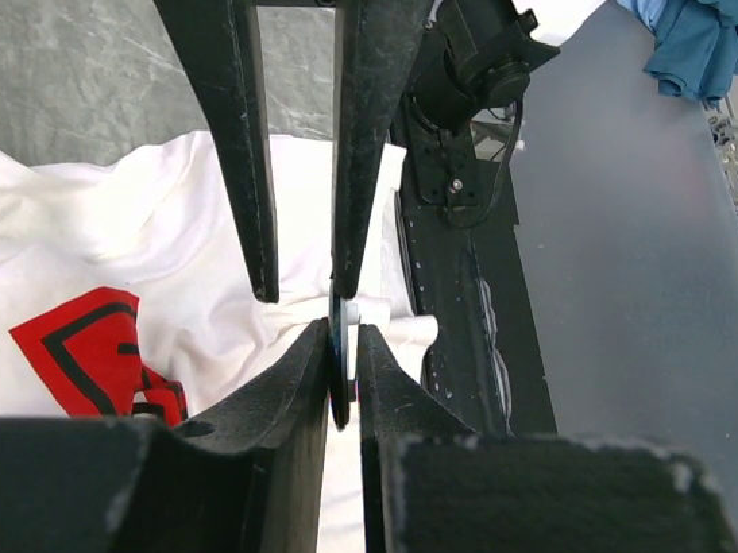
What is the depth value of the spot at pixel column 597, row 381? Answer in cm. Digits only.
50.8
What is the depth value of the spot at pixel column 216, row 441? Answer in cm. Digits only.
6.8
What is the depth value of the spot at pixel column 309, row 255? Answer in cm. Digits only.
41.2
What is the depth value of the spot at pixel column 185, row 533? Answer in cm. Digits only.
4.4
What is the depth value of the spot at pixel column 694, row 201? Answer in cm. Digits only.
65.6
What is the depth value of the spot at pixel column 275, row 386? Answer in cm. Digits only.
9.6
